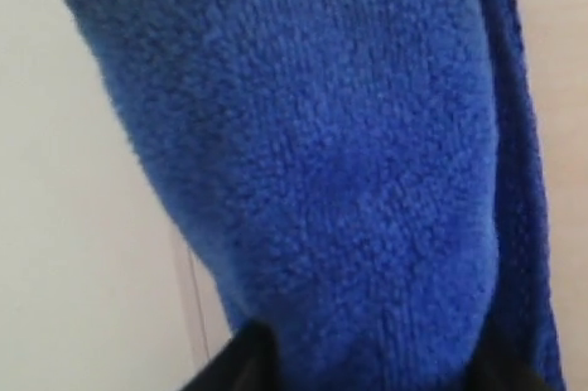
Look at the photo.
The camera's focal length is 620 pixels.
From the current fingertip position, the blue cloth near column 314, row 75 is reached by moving 1 centimetre to the left, 6 centimetres up and 1 centimetre back.
